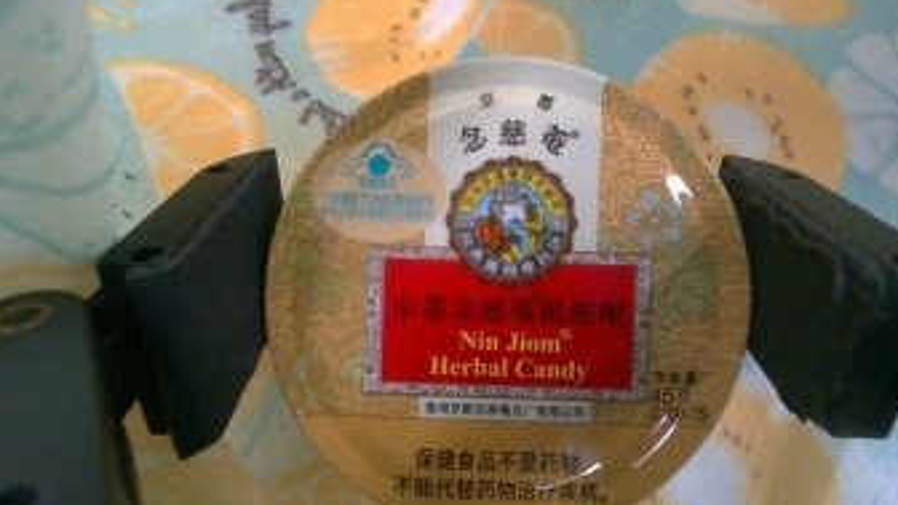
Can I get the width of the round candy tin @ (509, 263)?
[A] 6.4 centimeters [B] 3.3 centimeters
A

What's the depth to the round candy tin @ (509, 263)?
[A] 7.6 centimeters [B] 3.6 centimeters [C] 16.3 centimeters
A

